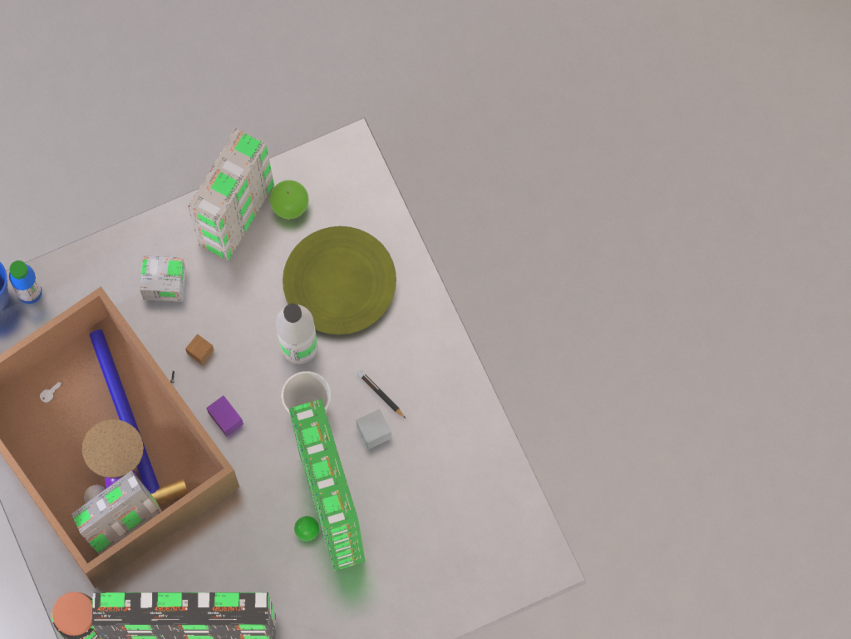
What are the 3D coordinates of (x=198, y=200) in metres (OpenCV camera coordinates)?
(-0.385, -0.201, 4.699)

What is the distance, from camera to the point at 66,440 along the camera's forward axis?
4785mm

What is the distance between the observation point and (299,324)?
4664 millimetres

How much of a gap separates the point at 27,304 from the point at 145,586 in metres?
0.550

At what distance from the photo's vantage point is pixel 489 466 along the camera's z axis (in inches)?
187.52

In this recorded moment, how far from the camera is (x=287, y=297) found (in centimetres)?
483.6

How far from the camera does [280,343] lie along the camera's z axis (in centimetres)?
476.0

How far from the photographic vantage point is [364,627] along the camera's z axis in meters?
4.683

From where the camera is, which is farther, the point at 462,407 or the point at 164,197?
the point at 164,197

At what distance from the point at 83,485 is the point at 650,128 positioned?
1592 mm

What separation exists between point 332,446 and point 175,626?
1.298ft

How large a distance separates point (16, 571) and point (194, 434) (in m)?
0.875

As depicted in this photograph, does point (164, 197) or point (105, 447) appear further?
point (164, 197)

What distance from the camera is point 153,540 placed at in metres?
4.692

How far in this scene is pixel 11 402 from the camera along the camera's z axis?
4.807m

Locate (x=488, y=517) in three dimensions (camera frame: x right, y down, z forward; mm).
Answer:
(107, 337, 4737)

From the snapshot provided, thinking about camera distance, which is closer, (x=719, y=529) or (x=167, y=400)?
(x=167, y=400)
